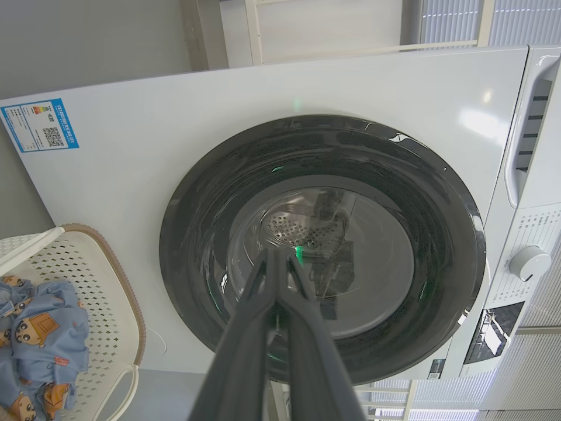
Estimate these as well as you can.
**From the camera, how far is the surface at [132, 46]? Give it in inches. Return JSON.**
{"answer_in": 24.3}

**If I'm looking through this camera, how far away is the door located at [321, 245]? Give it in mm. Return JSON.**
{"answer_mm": 461}

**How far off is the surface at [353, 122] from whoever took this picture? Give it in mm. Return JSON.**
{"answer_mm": 289}

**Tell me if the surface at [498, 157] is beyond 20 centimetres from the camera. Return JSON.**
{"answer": true}

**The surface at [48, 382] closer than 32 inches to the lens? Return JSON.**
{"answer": true}

